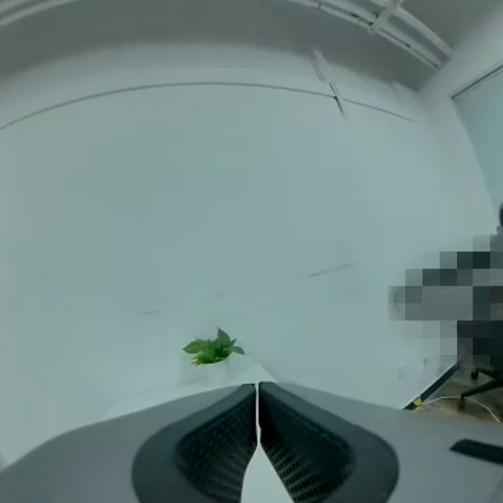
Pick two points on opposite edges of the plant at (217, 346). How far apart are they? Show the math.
Actual size: about 16.5 cm
Edge pixels: (192, 354), (236, 340)
Apparent size = sqrt((236 - 192)^2 + (354 - 340)^2) = 46 px
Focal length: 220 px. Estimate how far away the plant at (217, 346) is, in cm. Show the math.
Depth = focal length * actual size / apparent size = 220 * 16.5 / 46 = 78.9 cm
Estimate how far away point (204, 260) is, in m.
0.849
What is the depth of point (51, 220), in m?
0.682
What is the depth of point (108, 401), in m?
0.718
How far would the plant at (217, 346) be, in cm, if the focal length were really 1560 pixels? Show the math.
Depth = focal length * actual size / apparent size = 1560 * 16.5 / 46 = 559.6 cm
